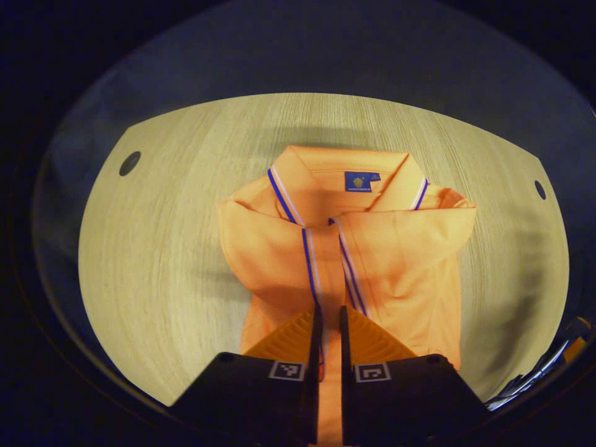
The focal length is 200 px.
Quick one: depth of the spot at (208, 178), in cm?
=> 23.0 cm
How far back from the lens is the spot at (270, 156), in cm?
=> 23.2 cm
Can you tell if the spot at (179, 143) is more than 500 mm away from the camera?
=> no
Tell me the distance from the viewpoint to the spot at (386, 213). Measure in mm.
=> 172 mm
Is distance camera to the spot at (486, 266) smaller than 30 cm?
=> yes
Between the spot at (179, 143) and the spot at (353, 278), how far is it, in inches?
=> 13.3 in
